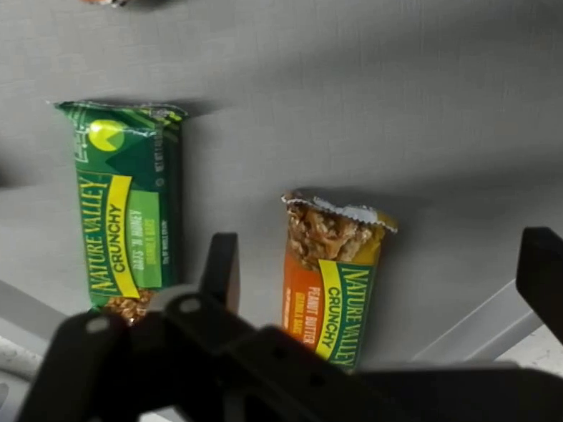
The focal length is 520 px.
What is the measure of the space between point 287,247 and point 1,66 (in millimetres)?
146

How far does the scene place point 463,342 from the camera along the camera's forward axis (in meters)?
0.280

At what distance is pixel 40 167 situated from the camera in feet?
0.796

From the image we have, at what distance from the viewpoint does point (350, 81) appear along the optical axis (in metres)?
0.217

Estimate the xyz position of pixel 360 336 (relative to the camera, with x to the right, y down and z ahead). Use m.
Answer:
(0.038, 0.061, 0.257)

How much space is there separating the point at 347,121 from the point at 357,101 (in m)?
0.010

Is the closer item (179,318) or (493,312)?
(179,318)

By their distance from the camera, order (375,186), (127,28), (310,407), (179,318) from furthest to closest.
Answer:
1. (375,186)
2. (127,28)
3. (179,318)
4. (310,407)

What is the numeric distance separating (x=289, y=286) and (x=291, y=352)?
0.520 feet

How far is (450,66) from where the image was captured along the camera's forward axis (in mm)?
212

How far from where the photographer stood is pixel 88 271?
246 millimetres

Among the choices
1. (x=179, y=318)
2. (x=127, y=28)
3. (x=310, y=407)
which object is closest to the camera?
(x=310, y=407)

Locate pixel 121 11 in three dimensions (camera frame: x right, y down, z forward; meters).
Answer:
(-0.064, -0.080, 0.206)

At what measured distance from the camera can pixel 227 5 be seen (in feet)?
0.666

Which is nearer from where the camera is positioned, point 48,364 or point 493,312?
point 48,364

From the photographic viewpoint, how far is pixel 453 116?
223mm

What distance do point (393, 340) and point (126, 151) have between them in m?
0.176

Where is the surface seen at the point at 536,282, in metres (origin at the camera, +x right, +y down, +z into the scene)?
(0.072, 0.020, 0.148)

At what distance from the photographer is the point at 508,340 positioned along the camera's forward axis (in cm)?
26.8

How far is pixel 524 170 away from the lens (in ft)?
0.772

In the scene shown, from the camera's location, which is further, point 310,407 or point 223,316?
point 223,316

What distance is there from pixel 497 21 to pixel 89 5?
162mm

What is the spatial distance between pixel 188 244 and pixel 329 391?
0.619ft
